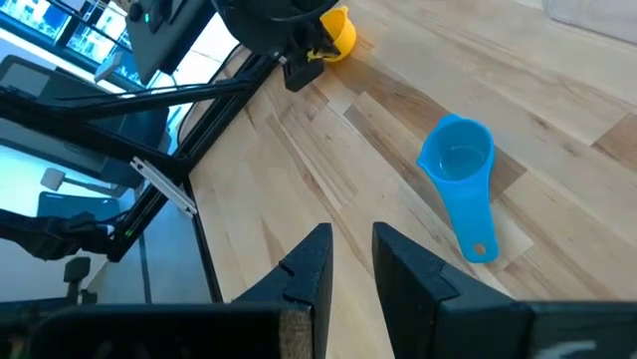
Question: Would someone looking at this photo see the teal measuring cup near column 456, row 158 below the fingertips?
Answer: No.

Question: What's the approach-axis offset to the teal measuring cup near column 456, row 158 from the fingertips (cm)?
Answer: The teal measuring cup lies ahead of the gripper tips, along the gripper axis, by 21.8cm.

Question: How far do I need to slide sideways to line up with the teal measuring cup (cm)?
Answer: Measured sideways from the fingers, the position of the teal measuring cup is 12.3cm to the right.

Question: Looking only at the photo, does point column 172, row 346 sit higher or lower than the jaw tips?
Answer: Point column 172, row 346 is lower in the photo.

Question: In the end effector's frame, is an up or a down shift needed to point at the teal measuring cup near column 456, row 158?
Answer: In the end effector's frame, pointing straight at the teal measuring cup near column 456, row 158 requires the gripper to move down.

